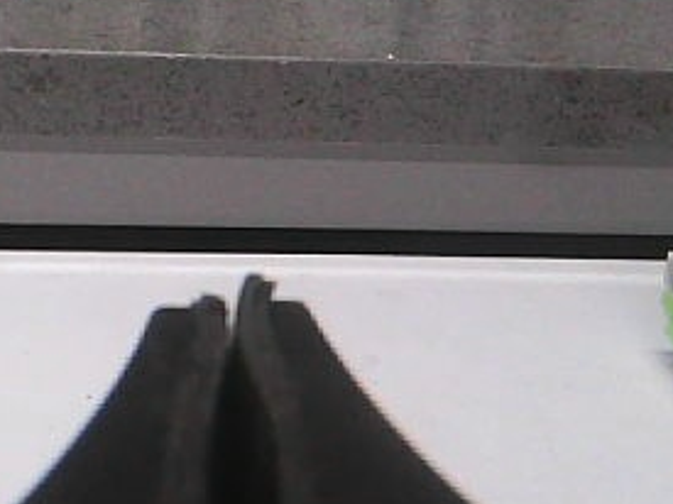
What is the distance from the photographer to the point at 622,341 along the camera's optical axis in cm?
51.6

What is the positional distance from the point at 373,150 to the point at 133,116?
0.357 feet

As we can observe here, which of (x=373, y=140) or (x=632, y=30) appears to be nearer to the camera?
(x=373, y=140)

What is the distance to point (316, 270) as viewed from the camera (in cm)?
54.5

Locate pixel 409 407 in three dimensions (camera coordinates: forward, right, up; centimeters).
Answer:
(46.2, 2.7, -5.7)

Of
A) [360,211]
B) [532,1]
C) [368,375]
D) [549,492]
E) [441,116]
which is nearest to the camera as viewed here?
[549,492]

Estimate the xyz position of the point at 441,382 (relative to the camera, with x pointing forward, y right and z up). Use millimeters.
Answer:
(478, 40, -50)

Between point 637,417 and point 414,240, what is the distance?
142 mm

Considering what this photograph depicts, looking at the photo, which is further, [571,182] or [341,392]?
[571,182]

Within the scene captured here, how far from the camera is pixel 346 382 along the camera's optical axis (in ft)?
0.340

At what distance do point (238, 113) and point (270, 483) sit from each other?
431 millimetres

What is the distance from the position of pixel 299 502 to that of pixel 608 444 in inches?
15.21

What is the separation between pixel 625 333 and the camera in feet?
1.707

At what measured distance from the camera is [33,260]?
0.526 m

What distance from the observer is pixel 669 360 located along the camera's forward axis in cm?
50.6

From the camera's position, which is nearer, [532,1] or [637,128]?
[637,128]

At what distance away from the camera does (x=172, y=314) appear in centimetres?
12.0

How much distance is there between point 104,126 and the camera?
0.507m

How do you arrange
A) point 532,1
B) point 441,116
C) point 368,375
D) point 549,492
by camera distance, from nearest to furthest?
1. point 549,492
2. point 368,375
3. point 441,116
4. point 532,1

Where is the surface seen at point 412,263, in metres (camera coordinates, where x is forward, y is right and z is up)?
(0.559, 0.034, -0.005)

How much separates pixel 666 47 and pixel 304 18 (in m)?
0.166

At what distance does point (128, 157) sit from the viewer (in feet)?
1.739

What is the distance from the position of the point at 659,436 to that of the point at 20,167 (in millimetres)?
283
